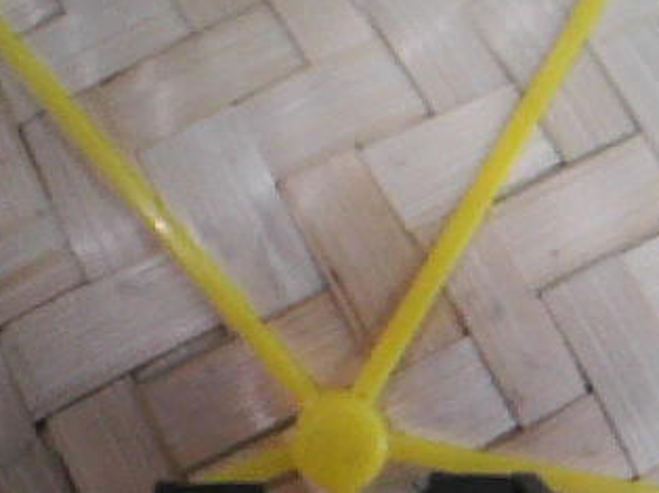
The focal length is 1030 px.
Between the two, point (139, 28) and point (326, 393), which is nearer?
point (326, 393)

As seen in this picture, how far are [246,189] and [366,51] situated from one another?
0.031 meters

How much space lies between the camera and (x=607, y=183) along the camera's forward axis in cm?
17.0

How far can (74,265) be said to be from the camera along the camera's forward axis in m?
0.167

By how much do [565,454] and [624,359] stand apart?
0.059ft

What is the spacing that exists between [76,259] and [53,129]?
23 millimetres

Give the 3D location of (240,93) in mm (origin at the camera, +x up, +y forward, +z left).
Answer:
(25, 171, 15)

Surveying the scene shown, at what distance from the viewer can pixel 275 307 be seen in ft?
0.528

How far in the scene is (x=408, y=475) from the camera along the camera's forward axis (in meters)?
0.158

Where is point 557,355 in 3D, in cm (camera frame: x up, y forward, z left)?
(-1.7, 16.4, -3.6)

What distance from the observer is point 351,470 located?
0.149 meters

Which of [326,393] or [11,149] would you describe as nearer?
[326,393]

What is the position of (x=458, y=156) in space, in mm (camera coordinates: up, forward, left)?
(15, 167, -21)

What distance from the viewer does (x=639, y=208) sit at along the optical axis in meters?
0.170

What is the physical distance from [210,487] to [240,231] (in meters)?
0.064

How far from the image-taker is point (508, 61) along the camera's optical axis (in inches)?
6.83

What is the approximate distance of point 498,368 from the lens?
0.161 meters

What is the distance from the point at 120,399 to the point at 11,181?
0.041 m

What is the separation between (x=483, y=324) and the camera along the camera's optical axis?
162mm
